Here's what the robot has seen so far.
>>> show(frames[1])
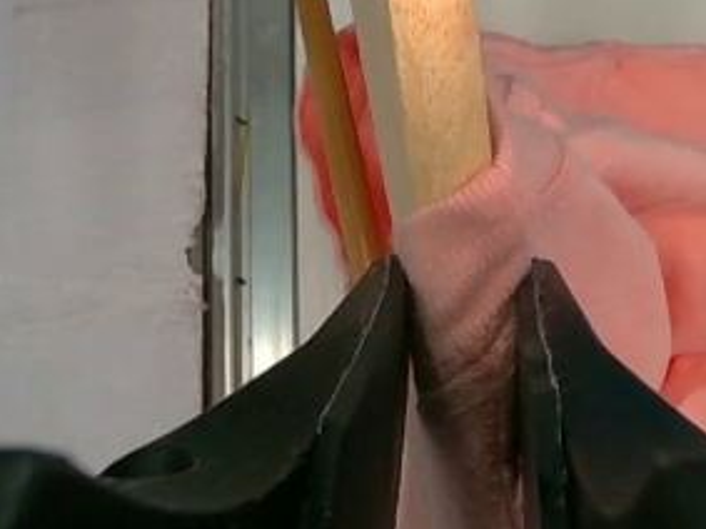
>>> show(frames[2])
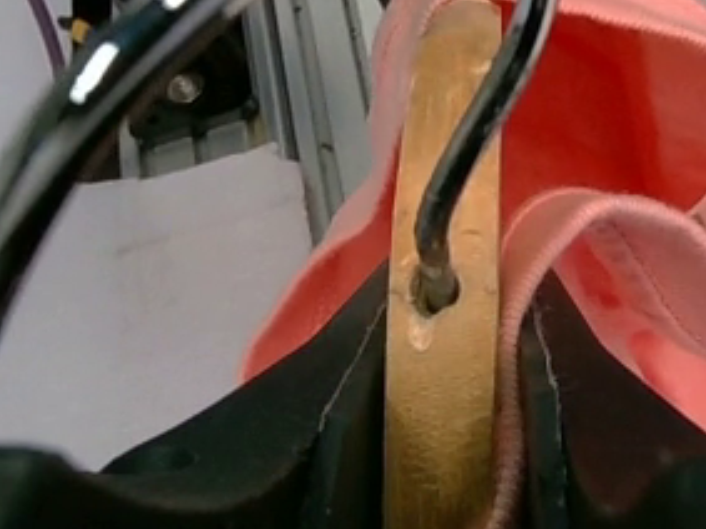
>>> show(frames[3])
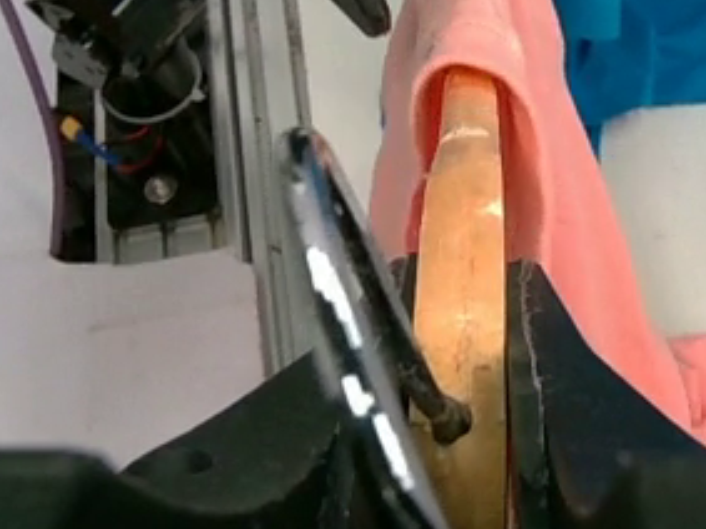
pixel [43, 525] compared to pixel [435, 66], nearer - pixel [43, 525]
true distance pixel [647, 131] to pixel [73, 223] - 0.37 meters
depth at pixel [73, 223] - 0.65 meters
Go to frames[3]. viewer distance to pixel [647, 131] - 0.62 meters
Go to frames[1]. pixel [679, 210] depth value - 0.37 meters
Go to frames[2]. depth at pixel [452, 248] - 0.11 meters
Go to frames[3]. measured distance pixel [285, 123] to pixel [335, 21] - 0.09 meters
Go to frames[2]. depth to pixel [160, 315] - 0.50 meters
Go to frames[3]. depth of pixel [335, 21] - 0.69 meters
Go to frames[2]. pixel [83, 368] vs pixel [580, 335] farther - pixel [83, 368]
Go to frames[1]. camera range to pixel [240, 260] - 0.47 meters
